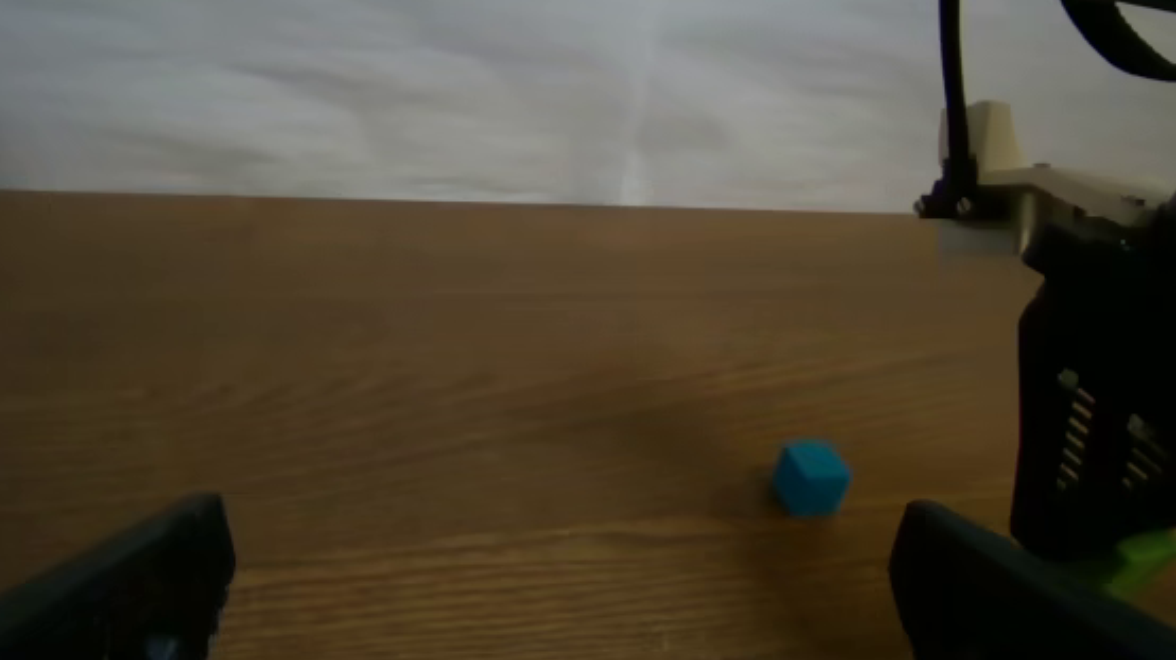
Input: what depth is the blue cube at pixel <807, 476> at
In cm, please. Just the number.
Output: 34.5
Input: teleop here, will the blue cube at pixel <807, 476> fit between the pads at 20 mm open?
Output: nope
